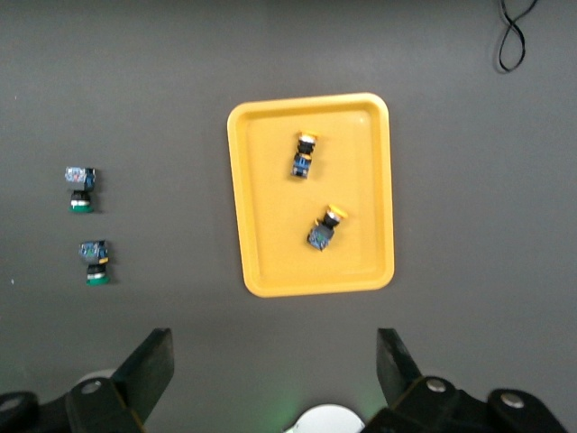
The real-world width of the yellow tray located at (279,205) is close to 0.265 m.
